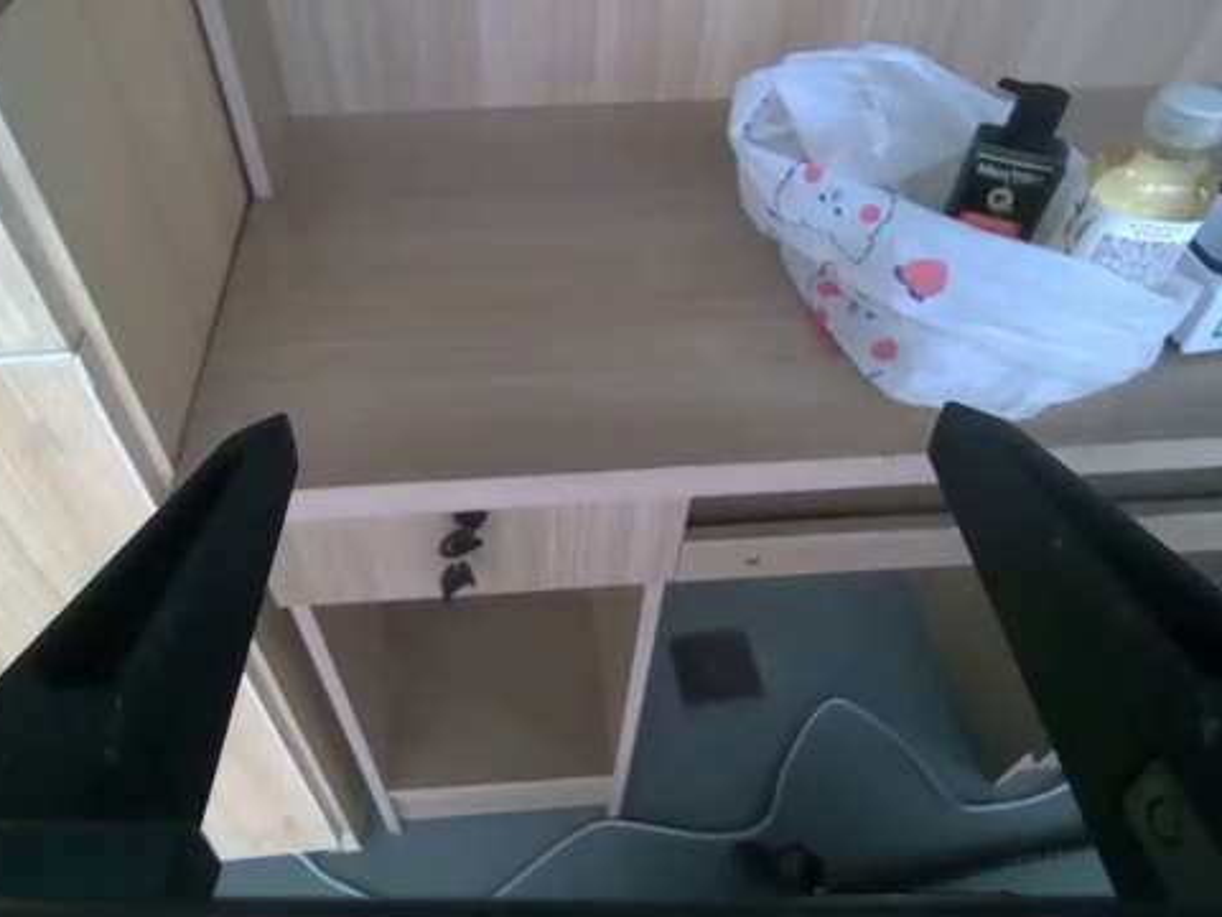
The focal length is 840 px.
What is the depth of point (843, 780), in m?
1.07
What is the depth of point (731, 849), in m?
1.02
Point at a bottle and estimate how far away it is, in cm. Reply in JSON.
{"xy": [1134, 225], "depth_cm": 47.5}
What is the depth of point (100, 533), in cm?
50.2
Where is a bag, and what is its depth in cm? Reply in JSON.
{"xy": [976, 319], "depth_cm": 49.7}
